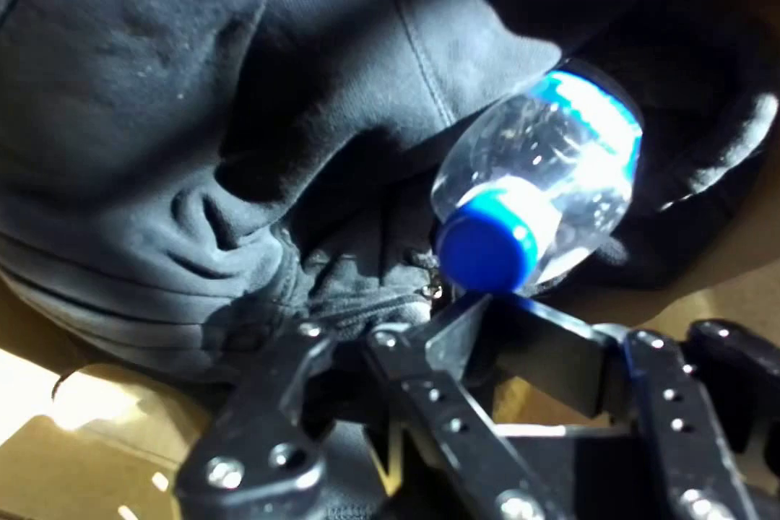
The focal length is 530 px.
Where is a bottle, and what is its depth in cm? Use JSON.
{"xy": [529, 239], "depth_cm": 15.1}
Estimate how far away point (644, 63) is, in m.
0.251
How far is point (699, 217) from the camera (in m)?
0.260
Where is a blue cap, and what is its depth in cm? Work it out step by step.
Pixel: (487, 240)
Edges: (455, 210), (517, 288)
Size in the image = √((517 - 455)² + (288 - 210)²) = 100 px
True size ≈ 2.9 cm
Depth = focal length · true size / size in the image = 530 · 2.9 / 100 = 15.4 cm
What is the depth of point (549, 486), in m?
0.085
